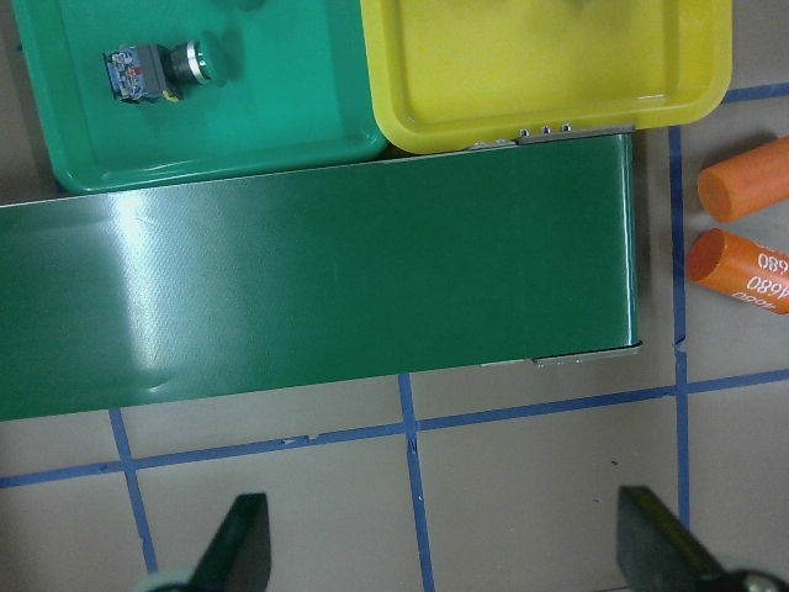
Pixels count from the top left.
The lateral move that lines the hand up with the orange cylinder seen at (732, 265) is twenty-five centimetres right.
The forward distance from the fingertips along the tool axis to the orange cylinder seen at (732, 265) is twenty-nine centimetres.
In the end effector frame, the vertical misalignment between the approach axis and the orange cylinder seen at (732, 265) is five centimetres up.
